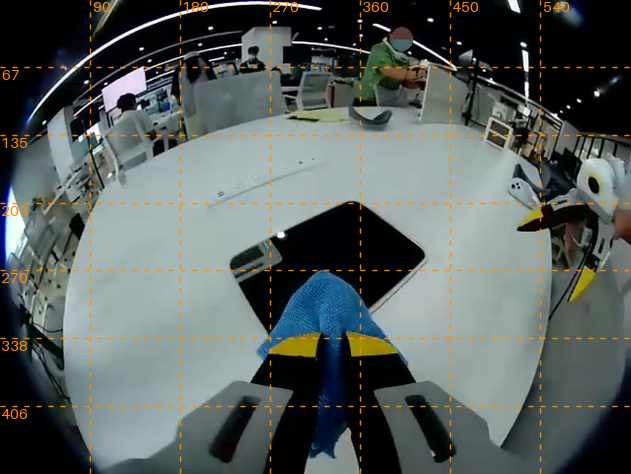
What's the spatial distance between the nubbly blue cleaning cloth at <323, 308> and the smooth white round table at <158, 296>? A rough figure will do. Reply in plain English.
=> Measured in 3D, the distance from the nubbly blue cleaning cloth at <323, 308> to the smooth white round table at <158, 296> is 25 cm.
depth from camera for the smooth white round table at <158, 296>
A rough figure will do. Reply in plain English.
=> The smooth white round table at <158, 296> appears at a camera distance of 21 cm.
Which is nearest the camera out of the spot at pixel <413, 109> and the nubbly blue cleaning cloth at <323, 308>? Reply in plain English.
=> Checking the spot at pixel <413, 109> against the nubbly blue cleaning cloth at <323, 308>, the one with less depth is the nubbly blue cleaning cloth at <323, 308>.
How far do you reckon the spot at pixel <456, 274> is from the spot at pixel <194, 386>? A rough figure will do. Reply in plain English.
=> In the real scene, the spot at pixel <456, 274> and the spot at pixel <194, 386> are separated by 36 cm, point to point.
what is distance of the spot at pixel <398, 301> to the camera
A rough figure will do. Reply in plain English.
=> The depth of the spot at pixel <398, 301> is 23 cm.
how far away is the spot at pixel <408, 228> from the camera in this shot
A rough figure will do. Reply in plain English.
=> The spot at pixel <408, 228> is at a depth of 32 cm.
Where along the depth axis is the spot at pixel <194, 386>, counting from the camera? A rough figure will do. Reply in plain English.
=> The depth of the spot at pixel <194, 386> is 14 cm.
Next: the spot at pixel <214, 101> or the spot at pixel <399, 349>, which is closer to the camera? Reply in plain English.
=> The spot at pixel <214, 101> and the spot at pixel <399, 349> differ in depth, and the closer of them is the spot at pixel <399, 349>.
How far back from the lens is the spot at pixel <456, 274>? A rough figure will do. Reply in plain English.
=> The distance from the camera to the spot at pixel <456, 274> is 25 cm.
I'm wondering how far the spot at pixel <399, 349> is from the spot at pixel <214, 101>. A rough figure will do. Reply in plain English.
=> The straight-line distance between the spot at pixel <214, 101> and the spot at pixel <399, 349> is 113 cm.
